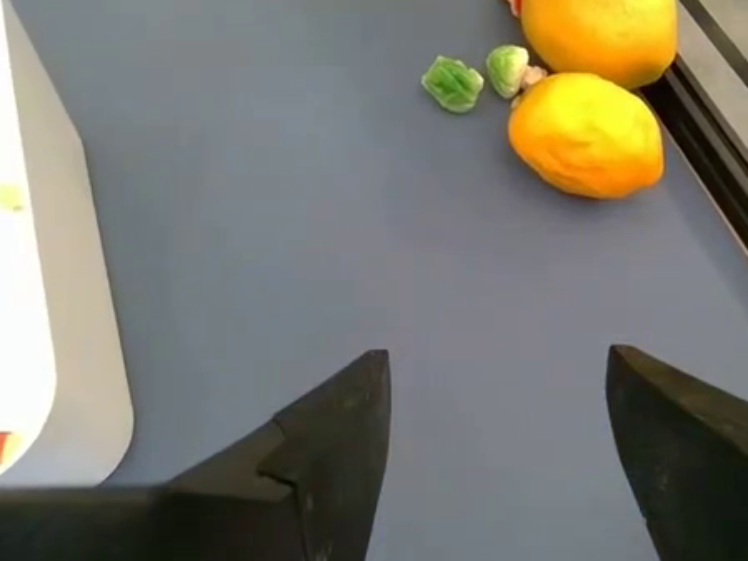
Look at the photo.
Guess how far the yellow fruit located at <582, 129> is from the lens. I need it in cm.
24.6 cm

Is the yellow fruit located at <582, 129> small enough across to fit a 13 cm opening?
Yes

Estimate the physical length of the yellow fruit located at <582, 129> from the picture. I need it in cm.
7.8 cm

